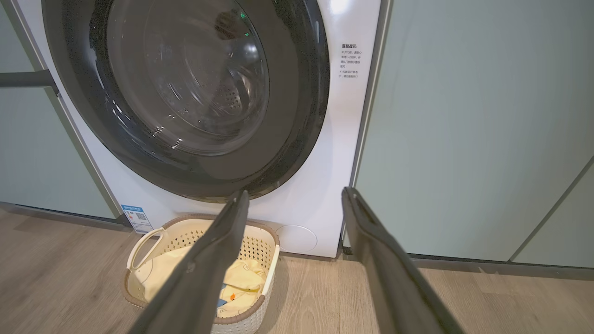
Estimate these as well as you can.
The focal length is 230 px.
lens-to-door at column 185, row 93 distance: 42.0 centimetres
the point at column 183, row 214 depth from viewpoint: 58.6 centimetres
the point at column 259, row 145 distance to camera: 40.7 centimetres
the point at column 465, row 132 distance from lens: 37.5 centimetres
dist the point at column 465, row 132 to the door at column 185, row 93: 50.1 centimetres
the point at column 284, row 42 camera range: 31.3 centimetres
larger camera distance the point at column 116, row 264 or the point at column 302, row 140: the point at column 116, row 264
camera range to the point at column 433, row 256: 57.3 centimetres
